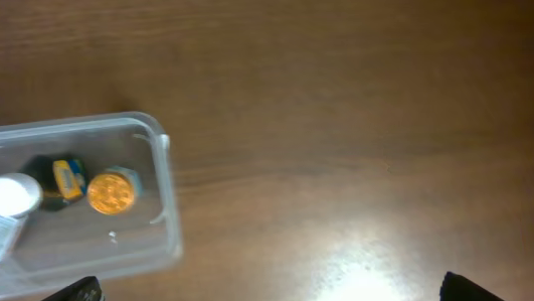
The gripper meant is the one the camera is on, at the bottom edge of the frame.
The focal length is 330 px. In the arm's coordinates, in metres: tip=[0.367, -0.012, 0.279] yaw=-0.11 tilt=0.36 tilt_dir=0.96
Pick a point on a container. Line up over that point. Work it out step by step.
Container: pixel (77, 243)
Spot straight below the gripper: (216, 178)
Gap right in the picture ≈ -0.152 m
Gap up in the picture ≈ -0.070 m
Picture right, in the arm's axes = (cos(yaw), sin(yaw)) = (cos(-0.11), sin(-0.11)) = (0.994, -0.110)
Picture up, in the arm's axes = (-sin(yaw), cos(yaw)) = (0.110, 0.994)
Move = gap right · picture right + gap up · picture up = -0.152 · (0.994, -0.110) + (-0.070) · (0.110, 0.994) = (-0.159, -0.053) m
Goal = tip + move = (0.367, -0.012) + (-0.159, -0.053) = (0.208, -0.065) m
Length of the move = √((-0.159)² + (-0.053)²) = 0.168 m
Lined up to begin with (within 0.02 m)? 0.168 ≥ 0.02, so no
